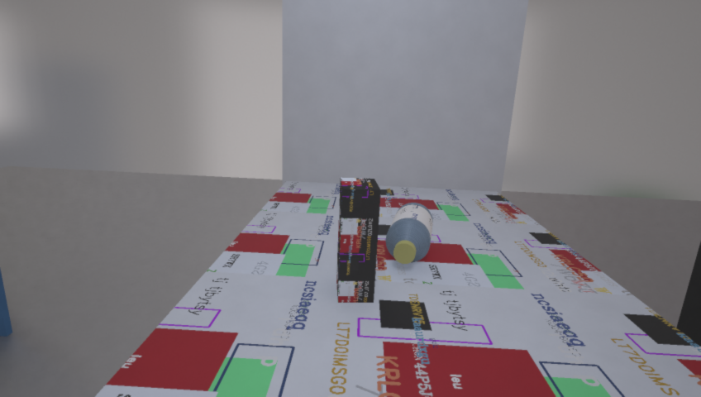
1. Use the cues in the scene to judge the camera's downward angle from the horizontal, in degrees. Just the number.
15
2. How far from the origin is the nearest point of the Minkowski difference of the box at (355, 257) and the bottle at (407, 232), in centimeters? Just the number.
4.2
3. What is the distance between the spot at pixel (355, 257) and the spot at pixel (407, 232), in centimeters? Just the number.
13.2
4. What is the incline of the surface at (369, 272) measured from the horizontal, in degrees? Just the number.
90
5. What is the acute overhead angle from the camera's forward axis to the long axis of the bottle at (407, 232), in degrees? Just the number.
13
